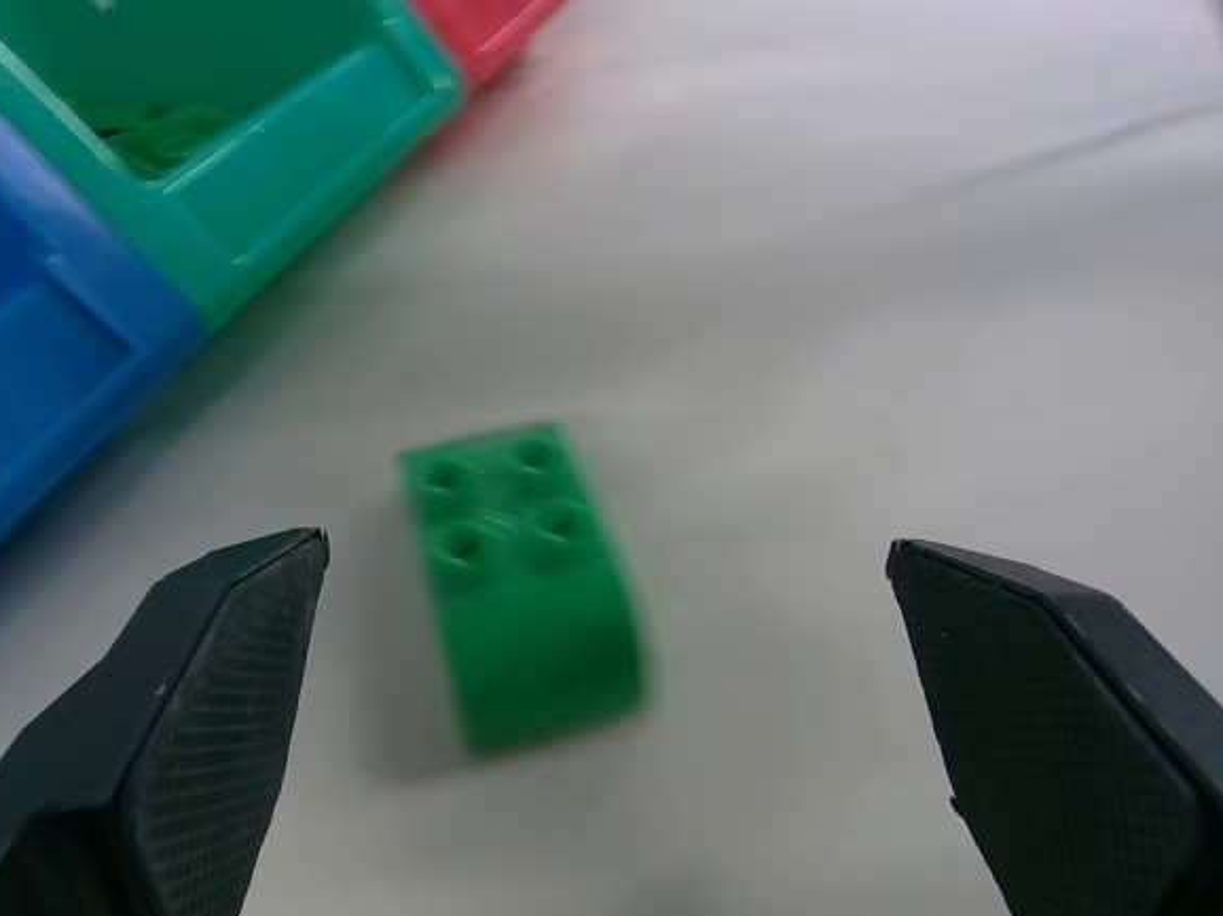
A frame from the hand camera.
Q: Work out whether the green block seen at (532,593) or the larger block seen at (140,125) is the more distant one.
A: larger block
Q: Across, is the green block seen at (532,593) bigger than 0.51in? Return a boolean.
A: true
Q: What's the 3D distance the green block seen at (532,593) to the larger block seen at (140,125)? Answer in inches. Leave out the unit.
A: 8.3
